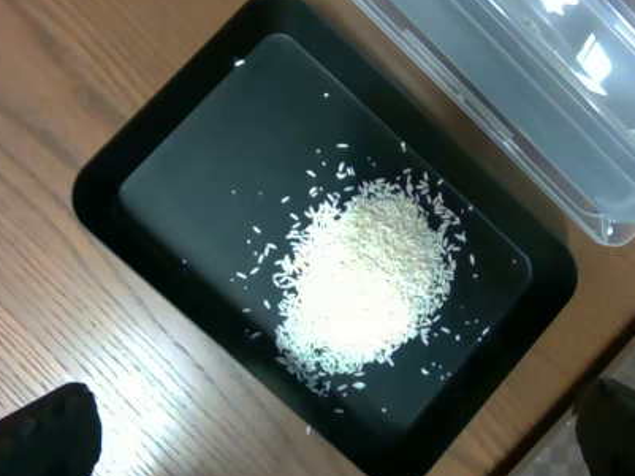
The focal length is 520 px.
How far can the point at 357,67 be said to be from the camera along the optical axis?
34.7cm

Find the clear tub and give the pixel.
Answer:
[616, 70]

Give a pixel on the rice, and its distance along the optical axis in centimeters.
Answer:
(363, 283), 34.7 centimeters

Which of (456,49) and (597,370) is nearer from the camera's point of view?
(456,49)

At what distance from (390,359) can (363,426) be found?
0.048m

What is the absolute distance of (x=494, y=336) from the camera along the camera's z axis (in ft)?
1.158

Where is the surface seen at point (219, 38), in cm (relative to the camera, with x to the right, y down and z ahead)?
(-6.4, -13.1, 33.6)

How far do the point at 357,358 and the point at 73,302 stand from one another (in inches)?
7.40

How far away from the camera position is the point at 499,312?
355mm

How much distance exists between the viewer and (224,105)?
0.345 m

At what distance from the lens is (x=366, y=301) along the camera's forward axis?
0.347 m

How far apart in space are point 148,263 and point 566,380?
298 millimetres

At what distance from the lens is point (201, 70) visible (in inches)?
13.32

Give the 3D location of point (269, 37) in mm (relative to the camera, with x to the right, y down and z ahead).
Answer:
(-32, -137, 348)

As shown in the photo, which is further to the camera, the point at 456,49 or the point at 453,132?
the point at 453,132

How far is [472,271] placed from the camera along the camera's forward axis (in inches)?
13.94

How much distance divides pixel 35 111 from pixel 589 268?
39.4 cm

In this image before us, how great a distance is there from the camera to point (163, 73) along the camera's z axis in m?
0.345
